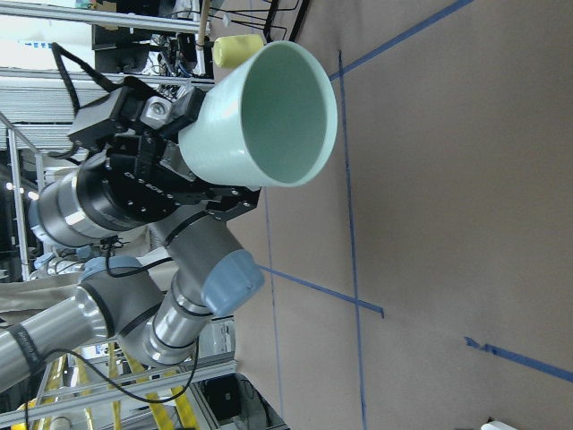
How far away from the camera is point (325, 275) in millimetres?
832

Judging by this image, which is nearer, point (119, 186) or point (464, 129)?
point (119, 186)

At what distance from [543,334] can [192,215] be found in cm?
38.2

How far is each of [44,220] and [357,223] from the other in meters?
0.470

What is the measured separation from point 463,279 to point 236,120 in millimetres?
399

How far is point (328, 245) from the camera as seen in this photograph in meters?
0.810

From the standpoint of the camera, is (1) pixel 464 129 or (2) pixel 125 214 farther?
(1) pixel 464 129

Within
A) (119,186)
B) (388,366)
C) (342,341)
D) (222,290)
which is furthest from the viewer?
(342,341)

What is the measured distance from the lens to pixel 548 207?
400mm

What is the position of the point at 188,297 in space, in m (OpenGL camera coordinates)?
(-0.119, -0.101, -0.496)

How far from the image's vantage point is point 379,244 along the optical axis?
657 millimetres

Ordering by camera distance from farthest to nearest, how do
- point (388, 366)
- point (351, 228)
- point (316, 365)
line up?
point (316, 365), point (351, 228), point (388, 366)

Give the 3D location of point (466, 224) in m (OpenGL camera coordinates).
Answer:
(0.213, -0.013, -0.494)

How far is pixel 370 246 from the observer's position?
679mm

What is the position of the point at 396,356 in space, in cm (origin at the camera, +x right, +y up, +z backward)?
(16.8, -22.1, -64.1)

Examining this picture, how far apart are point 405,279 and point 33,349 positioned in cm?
52.0

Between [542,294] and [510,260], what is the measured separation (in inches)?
1.78

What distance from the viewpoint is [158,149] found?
0.940 ft

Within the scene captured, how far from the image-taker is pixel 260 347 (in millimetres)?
1236

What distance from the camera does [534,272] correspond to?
420 millimetres

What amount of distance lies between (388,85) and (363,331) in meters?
0.408

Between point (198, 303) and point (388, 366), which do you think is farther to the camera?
point (388, 366)

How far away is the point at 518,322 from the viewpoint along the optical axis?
1.443ft
